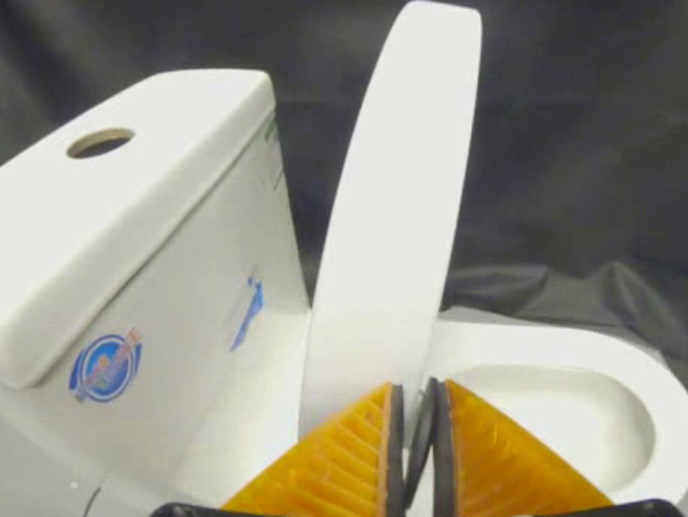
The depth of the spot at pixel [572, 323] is 42.0 in.
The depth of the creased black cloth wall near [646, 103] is 29.8 in.
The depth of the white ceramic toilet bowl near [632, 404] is 19.0 in.
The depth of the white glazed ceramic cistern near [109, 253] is 8.5 in.
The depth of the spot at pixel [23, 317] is 6.5 in.
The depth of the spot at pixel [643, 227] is 37.3 in.
